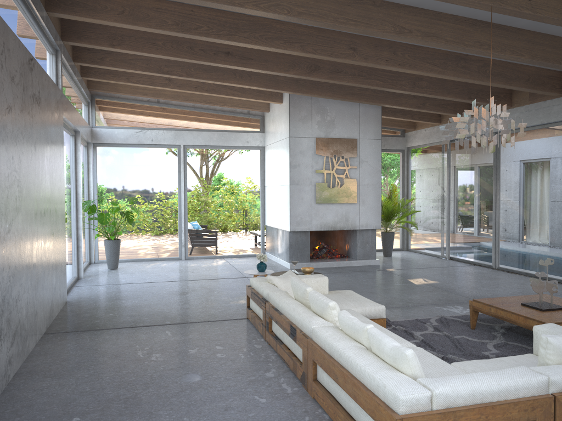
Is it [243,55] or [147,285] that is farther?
[147,285]

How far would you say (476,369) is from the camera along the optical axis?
3.45 m

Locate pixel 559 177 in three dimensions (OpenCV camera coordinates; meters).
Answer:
(4.74, -0.56, 8.28)

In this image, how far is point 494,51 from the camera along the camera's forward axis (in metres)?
6.20

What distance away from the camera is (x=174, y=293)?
7551 mm

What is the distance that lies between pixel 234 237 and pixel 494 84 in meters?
6.61

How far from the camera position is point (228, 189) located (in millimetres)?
11664

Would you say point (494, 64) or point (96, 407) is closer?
point (96, 407)

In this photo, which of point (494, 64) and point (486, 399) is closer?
point (486, 399)

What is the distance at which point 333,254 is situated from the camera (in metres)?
10.7

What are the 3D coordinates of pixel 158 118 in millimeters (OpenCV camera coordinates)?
(-2815, -2110, 11170)

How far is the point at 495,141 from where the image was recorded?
179 inches

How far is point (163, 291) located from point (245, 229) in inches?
170

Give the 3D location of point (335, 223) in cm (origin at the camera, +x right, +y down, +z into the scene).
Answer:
(113, 27, 1013)

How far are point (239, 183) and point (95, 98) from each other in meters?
3.73

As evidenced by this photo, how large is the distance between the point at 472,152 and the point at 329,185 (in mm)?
5326

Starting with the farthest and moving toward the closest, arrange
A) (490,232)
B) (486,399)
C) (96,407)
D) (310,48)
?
(490,232) → (310,48) → (96,407) → (486,399)

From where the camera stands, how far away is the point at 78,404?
360 centimetres

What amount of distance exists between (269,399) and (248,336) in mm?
1626

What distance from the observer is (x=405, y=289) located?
7805 millimetres

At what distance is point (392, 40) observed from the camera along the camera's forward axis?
7.10 meters

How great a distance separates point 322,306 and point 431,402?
5.09 ft

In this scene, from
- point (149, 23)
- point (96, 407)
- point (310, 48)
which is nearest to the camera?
point (96, 407)
